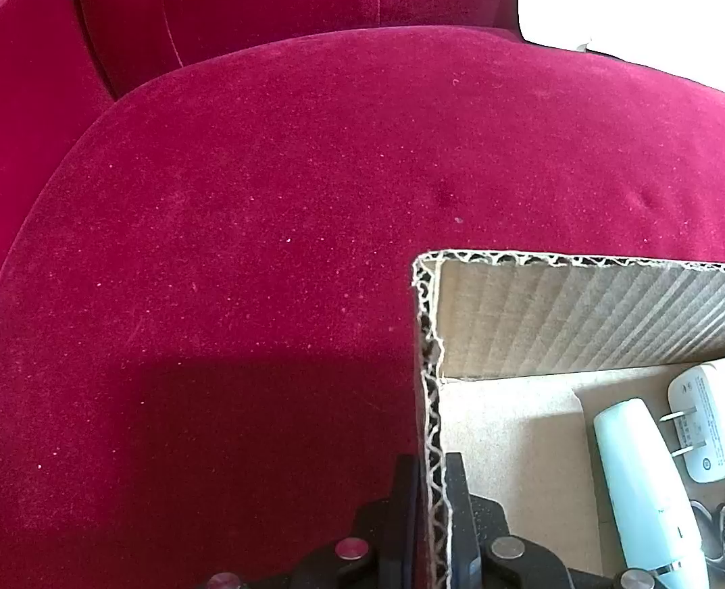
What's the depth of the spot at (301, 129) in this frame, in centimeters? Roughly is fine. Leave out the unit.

21

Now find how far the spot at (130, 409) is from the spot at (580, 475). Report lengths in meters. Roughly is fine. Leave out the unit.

0.17

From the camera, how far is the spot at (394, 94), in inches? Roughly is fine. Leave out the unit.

9

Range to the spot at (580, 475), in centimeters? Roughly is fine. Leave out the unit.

11

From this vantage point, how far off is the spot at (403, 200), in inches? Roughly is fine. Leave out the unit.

7

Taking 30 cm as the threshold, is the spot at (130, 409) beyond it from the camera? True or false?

false

